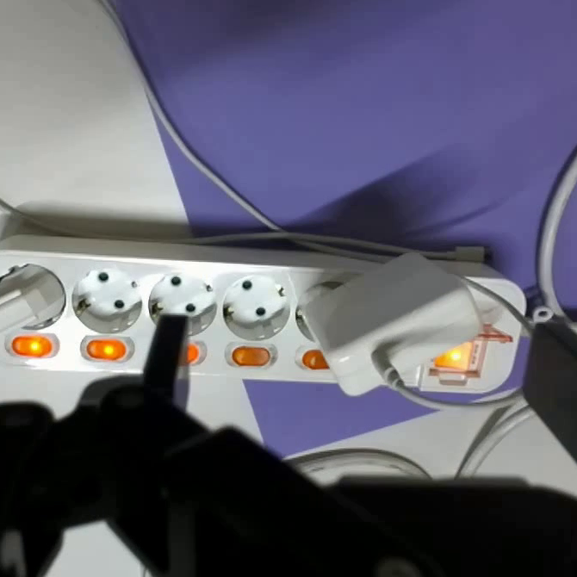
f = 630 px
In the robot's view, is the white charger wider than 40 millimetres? yes
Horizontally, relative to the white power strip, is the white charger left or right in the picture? right
